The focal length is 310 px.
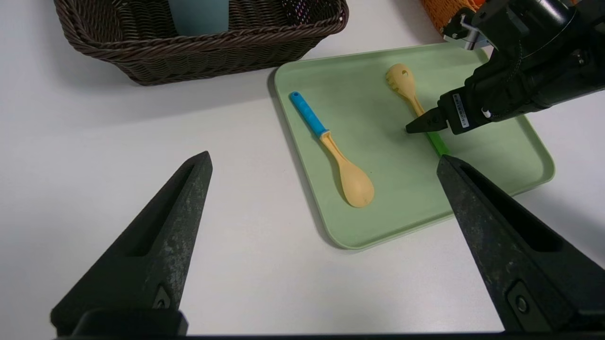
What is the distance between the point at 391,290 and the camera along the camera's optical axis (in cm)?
34.8

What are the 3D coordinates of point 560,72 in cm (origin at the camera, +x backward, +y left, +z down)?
(-26.4, -22.7, -8.8)

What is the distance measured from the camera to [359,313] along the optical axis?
33.1 cm

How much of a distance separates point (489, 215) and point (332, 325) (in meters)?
0.28

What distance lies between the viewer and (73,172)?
33.0 centimetres

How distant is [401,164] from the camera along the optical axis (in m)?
0.41

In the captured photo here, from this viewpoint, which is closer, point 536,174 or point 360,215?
point 360,215

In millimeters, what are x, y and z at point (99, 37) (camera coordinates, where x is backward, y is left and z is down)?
(-329, 222, -148)

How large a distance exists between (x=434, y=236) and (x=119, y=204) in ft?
1.22

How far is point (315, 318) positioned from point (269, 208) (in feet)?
0.43

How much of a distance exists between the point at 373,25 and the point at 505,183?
32.7cm

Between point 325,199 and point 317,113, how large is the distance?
0.403ft

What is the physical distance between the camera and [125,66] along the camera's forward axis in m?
0.32

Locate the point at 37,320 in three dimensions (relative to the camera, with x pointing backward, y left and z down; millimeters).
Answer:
(-275, 241, 135)

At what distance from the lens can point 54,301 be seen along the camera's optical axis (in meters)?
0.28

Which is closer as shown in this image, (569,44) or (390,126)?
(569,44)

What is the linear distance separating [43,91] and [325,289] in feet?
1.32

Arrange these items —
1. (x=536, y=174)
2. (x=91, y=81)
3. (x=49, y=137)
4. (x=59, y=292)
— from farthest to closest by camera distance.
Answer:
1. (x=536, y=174)
2. (x=91, y=81)
3. (x=49, y=137)
4. (x=59, y=292)

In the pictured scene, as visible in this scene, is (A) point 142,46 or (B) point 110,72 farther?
(B) point 110,72

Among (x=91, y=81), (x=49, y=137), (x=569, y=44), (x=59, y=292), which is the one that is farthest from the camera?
(x=91, y=81)

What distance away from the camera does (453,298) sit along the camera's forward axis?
0.36m

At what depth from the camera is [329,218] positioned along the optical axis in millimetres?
363

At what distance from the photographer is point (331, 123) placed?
0.41m
